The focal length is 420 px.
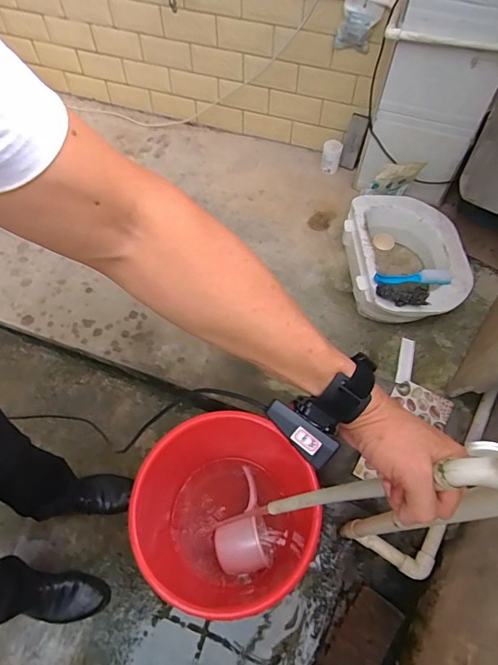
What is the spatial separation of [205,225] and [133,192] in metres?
0.054

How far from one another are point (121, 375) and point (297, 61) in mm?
1235

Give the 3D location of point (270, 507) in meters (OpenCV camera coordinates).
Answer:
(0.032, 0.260, 0.623)

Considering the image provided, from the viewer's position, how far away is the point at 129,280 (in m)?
0.314

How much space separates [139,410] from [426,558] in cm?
85.0

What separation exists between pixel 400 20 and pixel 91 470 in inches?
60.06

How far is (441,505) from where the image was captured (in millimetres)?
337

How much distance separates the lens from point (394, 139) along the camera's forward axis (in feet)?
4.701

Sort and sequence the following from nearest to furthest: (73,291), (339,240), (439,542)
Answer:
(439,542), (73,291), (339,240)

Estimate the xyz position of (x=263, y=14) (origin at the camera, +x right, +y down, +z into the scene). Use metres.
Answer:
(0.049, -1.040, 1.372)

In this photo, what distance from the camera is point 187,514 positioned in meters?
1.051

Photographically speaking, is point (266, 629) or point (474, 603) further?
point (266, 629)

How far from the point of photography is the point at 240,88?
5.297 feet

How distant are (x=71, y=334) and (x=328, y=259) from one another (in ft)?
2.816

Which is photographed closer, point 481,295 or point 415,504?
point 415,504

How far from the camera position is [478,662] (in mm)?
653

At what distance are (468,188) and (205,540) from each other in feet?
4.122

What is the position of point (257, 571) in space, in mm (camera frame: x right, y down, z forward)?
(19, 554, 973)

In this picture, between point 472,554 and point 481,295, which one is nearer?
point 472,554

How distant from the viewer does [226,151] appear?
1.818 meters

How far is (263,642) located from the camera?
1004 millimetres

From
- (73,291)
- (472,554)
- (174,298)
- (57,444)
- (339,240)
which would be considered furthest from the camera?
(339,240)

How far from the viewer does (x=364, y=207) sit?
4.487ft
